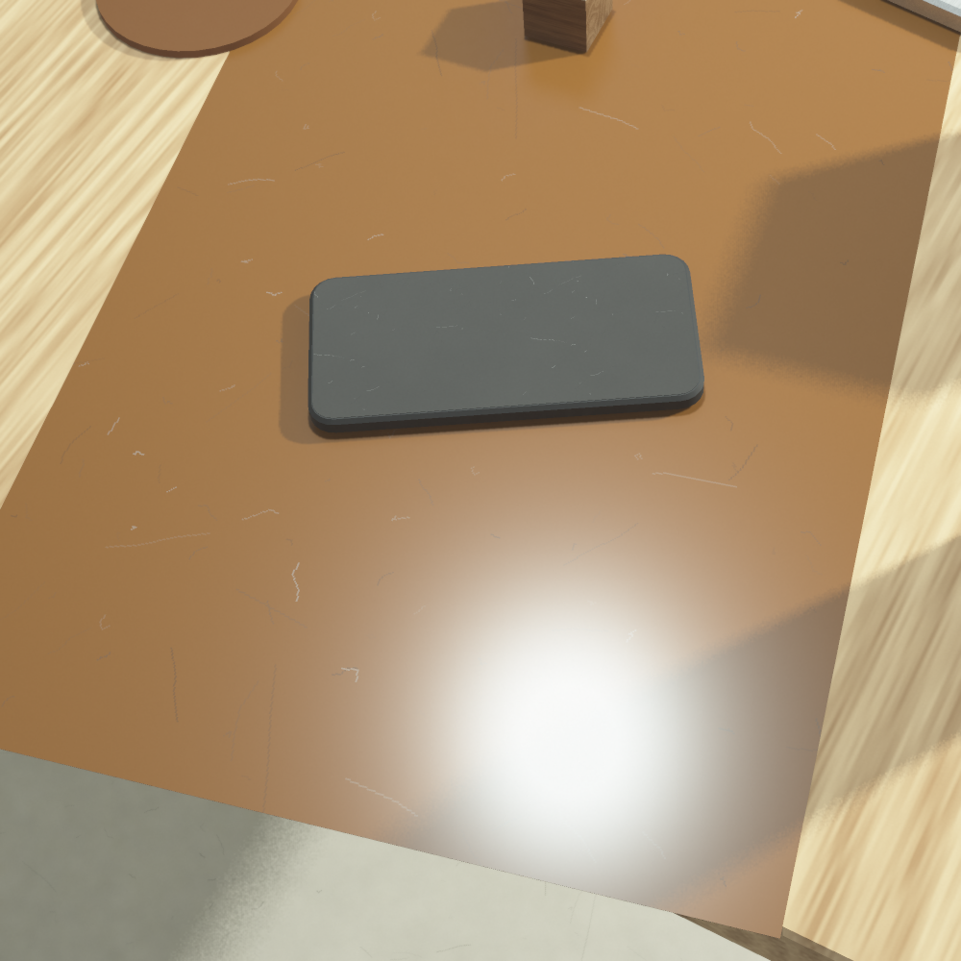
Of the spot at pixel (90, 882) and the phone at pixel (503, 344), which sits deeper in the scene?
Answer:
The spot at pixel (90, 882)
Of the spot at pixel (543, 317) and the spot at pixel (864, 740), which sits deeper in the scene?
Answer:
The spot at pixel (543, 317)
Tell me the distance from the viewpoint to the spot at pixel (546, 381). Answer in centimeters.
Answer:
About 69.5 cm
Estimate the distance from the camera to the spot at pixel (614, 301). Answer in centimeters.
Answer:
About 71.5 cm
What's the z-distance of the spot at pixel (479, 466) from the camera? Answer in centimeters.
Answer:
About 68.6 cm
